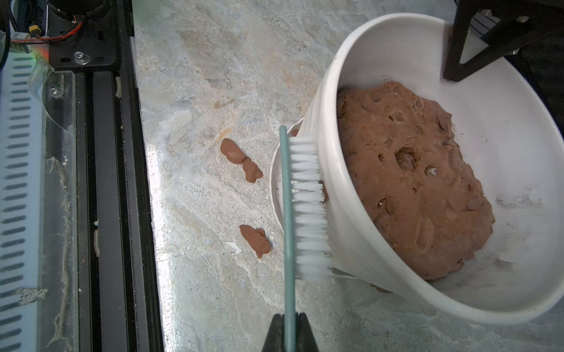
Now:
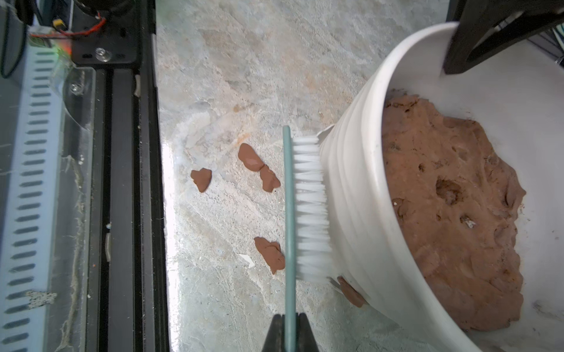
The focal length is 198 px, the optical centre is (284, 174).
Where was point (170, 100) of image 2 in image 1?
[151, 100]
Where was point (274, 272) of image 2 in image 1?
[260, 256]
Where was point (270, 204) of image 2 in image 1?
[254, 194]
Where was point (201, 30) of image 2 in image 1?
[179, 31]
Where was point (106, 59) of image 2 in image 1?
[84, 62]
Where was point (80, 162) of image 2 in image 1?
[64, 163]
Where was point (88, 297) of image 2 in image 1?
[79, 290]
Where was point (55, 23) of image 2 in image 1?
[31, 29]
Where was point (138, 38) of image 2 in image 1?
[117, 41]
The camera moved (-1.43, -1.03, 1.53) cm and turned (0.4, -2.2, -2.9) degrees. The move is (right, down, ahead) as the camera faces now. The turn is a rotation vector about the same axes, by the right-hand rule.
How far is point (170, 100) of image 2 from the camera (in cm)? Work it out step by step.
In image 1: (151, 100)
Lens distortion: small
With the camera's turn undone = (151, 100) rotated by (-0.4, 2.2, 2.9) degrees = (166, 97)
Disparity in x = 166 − 170 = -4 px, too small to triangulate
Depth by eye ≈ 23.4 cm
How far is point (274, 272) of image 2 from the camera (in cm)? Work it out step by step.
In image 1: (260, 256)
Lens distortion: small, but non-square pixels can throw off triangulation
Depth by eye ≈ 23.0 cm
